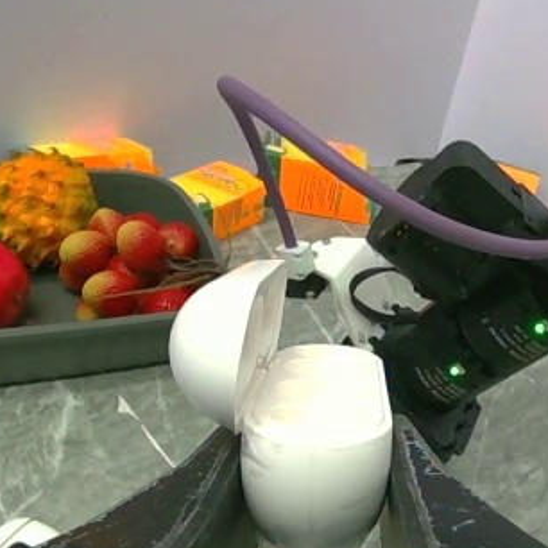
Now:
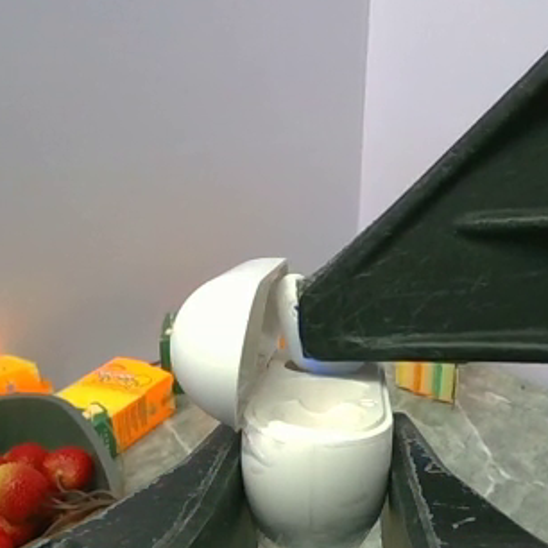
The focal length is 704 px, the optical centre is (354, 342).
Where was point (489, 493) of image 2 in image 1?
hidden
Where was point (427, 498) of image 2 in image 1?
on the gripper
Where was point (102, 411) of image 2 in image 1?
[207, 202]
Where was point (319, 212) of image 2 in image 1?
[422, 65]
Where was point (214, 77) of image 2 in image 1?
out of view
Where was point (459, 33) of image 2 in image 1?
out of view
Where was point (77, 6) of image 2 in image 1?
out of view
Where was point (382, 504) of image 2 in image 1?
on the gripper
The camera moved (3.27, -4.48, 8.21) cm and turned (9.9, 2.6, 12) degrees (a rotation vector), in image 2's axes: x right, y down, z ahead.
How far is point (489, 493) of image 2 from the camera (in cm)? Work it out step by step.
Match in image 1: hidden, so can't triangulate
Depth by eye ~ 63.1 cm
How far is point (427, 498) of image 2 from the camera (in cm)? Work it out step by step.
Match in image 1: it moves with the camera, so can't triangulate
Depth by eye ~ 9.7 cm
